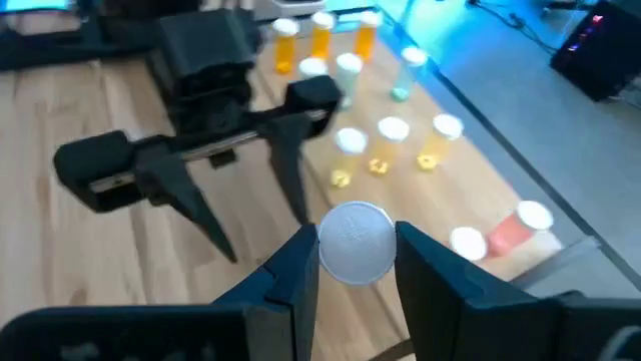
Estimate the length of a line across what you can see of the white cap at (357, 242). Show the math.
Actual size ≈ 2.6 cm
Edges: (357, 201), (357, 285)
Size in pixels = 285 − 201 = 84 px
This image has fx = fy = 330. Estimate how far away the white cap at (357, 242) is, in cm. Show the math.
Distance from the camera = focal length × actual size ÷ size in pixels = 330 × 2.6 ÷ 84 = 10.2 cm
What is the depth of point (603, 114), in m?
2.186
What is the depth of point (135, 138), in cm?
49.9
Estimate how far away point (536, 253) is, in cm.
31.0
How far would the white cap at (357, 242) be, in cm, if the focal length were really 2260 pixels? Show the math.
Distance from the camera = focal length × actual size ÷ size in pixels = 2260 × 2.6 ÷ 84 = 70.0 cm
